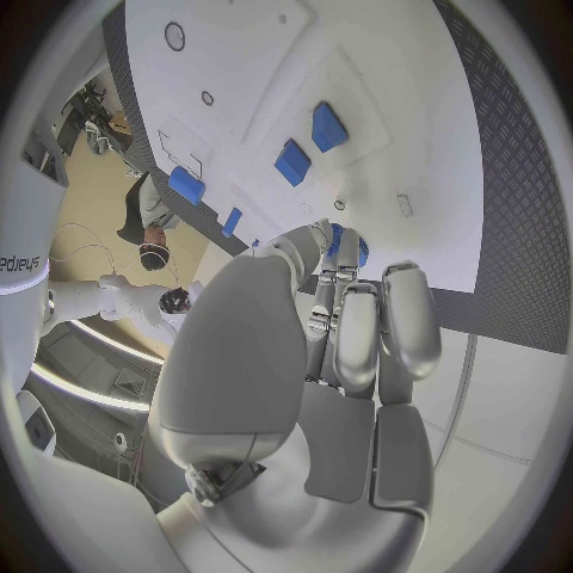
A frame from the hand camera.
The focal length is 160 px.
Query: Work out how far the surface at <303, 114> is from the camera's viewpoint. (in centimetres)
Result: 8.0cm
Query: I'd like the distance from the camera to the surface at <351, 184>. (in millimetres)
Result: 113mm
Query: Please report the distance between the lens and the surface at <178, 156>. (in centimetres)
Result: 15.4cm
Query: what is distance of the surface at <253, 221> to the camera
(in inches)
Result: 9.2in
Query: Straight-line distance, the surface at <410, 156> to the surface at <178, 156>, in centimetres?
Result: 24.2cm
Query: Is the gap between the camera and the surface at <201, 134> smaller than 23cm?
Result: yes
